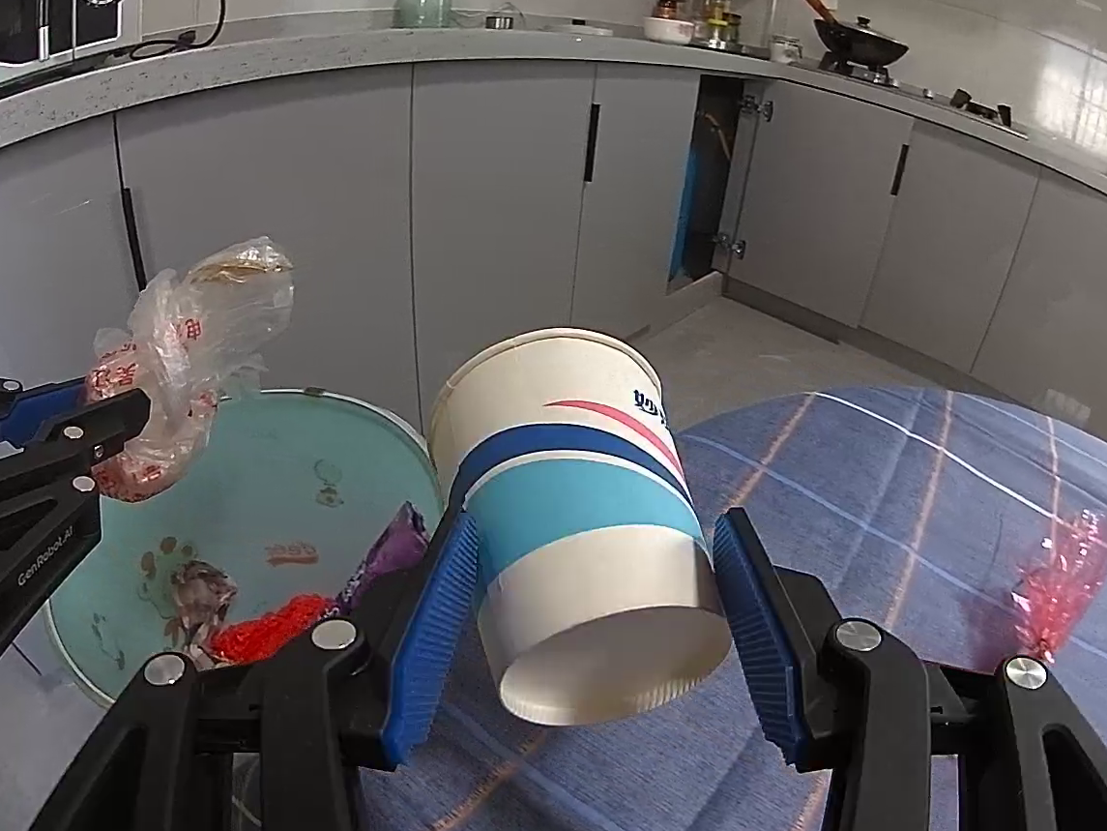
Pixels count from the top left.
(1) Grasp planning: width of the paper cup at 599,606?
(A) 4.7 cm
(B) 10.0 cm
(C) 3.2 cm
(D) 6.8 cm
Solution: (A)
